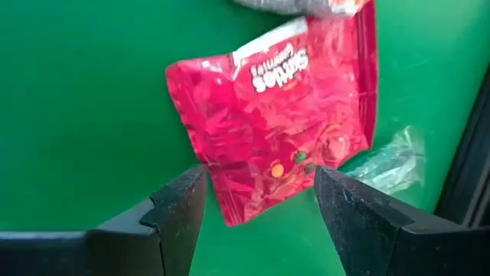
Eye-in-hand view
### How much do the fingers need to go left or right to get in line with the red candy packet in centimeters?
Right by 0.7 centimeters.

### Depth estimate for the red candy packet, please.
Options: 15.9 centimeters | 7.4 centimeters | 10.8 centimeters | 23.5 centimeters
10.8 centimeters

